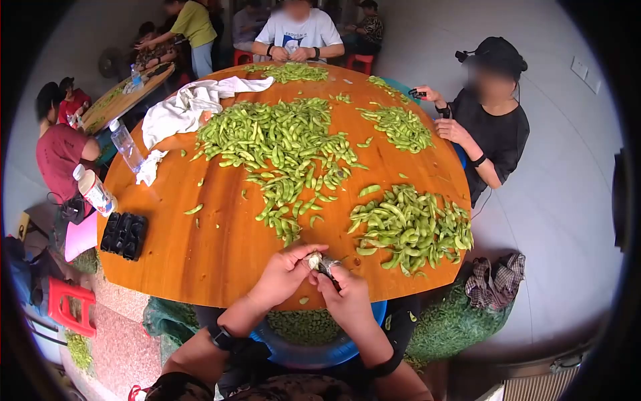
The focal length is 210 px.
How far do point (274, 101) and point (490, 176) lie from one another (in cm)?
88.8

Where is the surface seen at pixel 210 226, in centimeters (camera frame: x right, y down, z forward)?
(-22.1, 5.4, 38.4)

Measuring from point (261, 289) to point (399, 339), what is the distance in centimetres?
42.3

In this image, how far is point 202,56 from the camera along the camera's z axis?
4.662 ft

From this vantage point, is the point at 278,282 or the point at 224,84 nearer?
the point at 278,282

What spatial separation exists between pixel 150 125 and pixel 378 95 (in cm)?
89.5

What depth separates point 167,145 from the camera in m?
0.50

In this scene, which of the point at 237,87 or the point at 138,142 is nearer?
the point at 138,142

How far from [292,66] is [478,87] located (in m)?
0.86

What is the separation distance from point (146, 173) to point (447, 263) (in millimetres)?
800

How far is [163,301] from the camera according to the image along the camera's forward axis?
680 mm

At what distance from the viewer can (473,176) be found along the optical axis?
26.72 inches

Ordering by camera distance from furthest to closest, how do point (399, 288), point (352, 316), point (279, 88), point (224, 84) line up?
point (279, 88), point (224, 84), point (399, 288), point (352, 316)

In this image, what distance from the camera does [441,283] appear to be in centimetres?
36.0

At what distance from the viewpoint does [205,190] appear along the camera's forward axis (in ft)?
1.41

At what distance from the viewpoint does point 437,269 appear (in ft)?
1.23

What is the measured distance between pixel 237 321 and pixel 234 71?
102.4 cm

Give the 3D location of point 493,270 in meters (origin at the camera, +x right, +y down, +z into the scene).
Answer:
(0.842, 0.333, 0.661)

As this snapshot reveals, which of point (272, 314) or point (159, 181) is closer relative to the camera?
point (159, 181)

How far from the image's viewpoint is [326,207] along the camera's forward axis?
43.6 centimetres

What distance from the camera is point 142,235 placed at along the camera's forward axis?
33.3cm

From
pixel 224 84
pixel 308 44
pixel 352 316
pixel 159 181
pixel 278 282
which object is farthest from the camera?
pixel 308 44

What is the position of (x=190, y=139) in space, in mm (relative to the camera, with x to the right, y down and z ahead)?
(-391, -189, 527)
